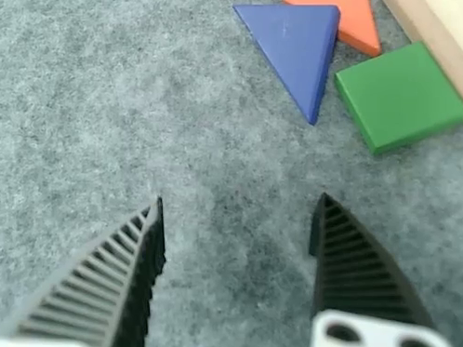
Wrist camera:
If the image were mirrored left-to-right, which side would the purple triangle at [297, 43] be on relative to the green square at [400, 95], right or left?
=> right
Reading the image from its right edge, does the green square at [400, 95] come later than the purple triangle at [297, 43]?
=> no
